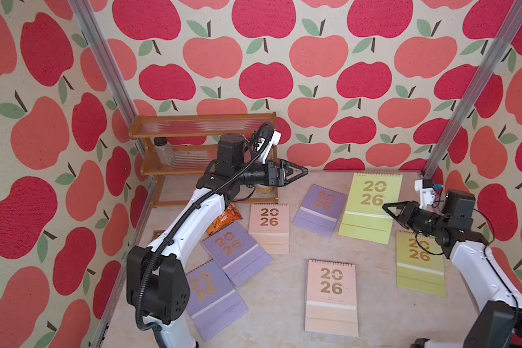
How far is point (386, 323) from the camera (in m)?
0.840
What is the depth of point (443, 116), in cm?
105.4
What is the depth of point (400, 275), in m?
0.928
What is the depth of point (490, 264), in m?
0.528
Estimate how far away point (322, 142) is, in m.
1.150
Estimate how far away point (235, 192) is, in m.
0.651
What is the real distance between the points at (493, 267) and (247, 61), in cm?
85.4
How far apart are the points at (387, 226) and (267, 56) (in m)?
0.646
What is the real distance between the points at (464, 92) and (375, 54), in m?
0.357
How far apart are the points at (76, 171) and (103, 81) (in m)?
0.335
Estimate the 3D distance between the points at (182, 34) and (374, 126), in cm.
73.8
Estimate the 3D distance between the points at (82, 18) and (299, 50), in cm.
61.5
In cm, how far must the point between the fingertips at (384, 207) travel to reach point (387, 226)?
6.0
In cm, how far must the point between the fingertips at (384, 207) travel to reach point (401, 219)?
9.7
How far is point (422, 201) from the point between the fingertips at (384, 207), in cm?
11.0
